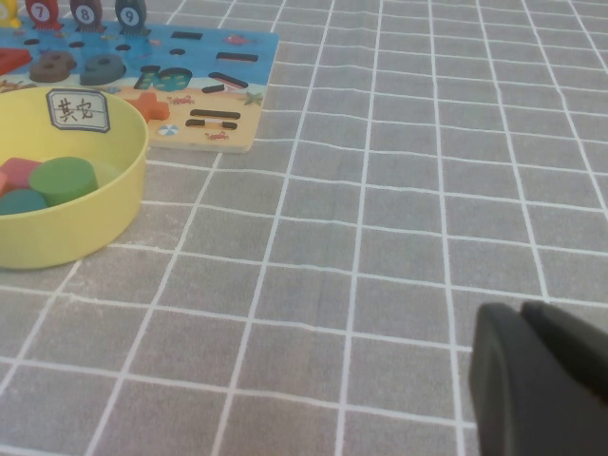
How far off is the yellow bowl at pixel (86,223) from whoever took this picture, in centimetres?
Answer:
30.5 cm
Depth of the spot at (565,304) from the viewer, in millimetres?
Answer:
320 mm
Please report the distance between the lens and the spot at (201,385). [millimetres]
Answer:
258 mm
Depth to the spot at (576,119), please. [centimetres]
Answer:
42.8 cm
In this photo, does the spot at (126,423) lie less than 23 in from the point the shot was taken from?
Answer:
Yes
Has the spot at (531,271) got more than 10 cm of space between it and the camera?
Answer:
Yes
